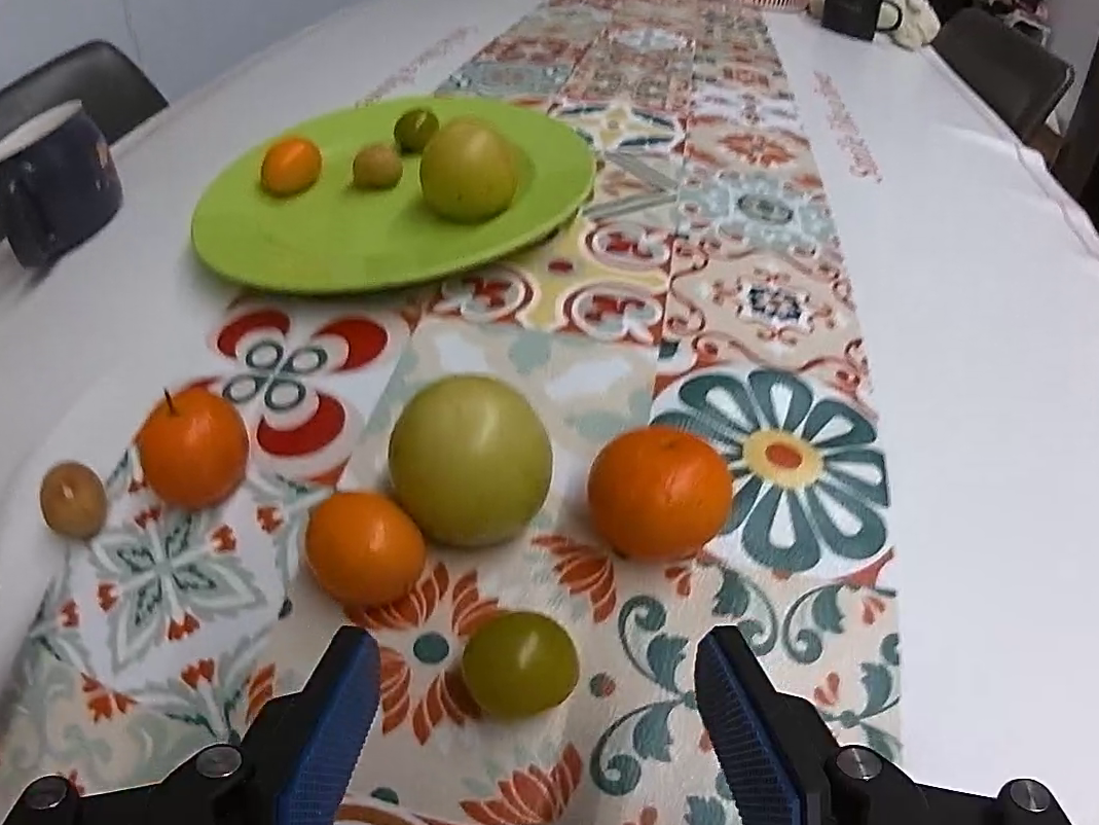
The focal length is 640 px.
In pixel coordinates where y counts downward from the top row, which of the dark blue mug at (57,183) or the green fruit at (468,457) has the smaller y value? the dark blue mug
To stop the dark blue mug from being pushed sideways into the green fruit at (468,457), which side of the dark blue mug should a stopper go on, right or left, as the camera sees it? right
If I pad the canvas so the dark blue mug ends up centred, which side needs no padding, left or right? right
Panning which way, left or right, would be sensible if you want the green plate at (325,239) centred in the shot? left
